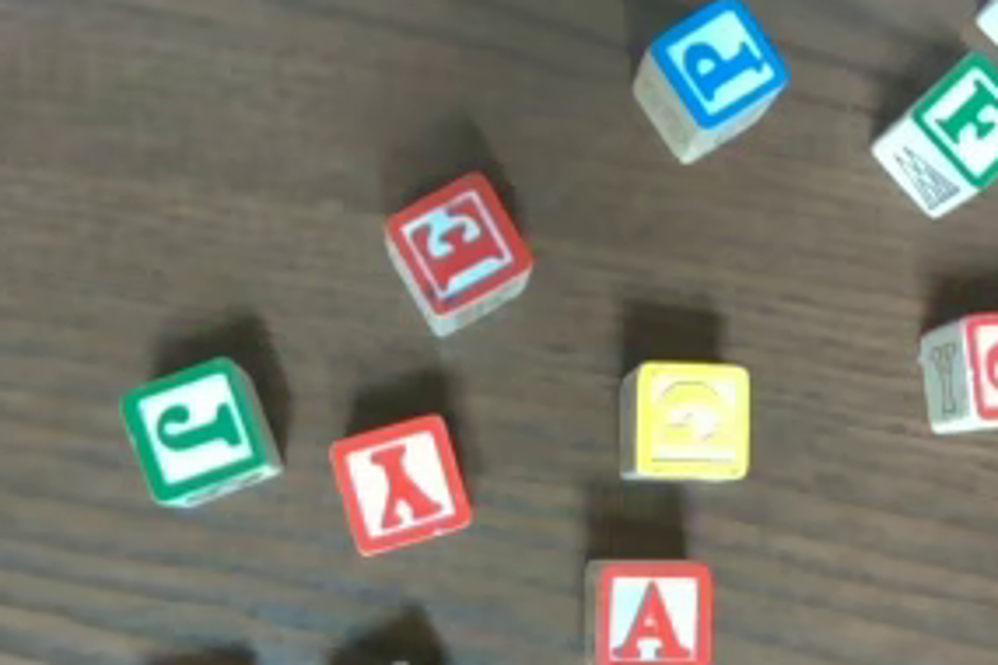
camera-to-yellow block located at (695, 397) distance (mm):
304
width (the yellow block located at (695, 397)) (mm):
31
